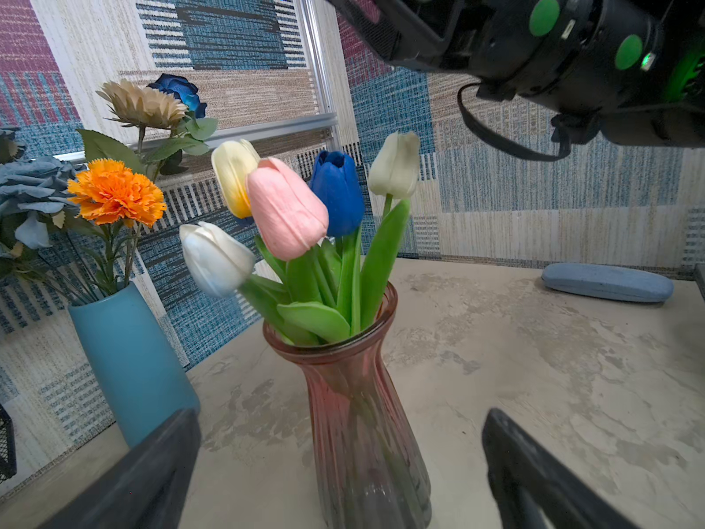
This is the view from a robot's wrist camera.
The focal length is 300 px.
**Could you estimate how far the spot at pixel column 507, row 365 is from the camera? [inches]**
Approx. 16.7 in.

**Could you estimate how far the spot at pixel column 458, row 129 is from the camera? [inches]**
Approx. 26.4 in.

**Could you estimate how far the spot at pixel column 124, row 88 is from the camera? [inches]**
Approx. 13.1 in.

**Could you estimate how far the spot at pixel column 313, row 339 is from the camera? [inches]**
Approx. 7.0 in.

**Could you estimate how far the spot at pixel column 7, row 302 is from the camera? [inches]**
Approx. 15.8 in.

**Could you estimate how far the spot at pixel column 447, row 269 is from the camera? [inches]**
Approx. 28.0 in.

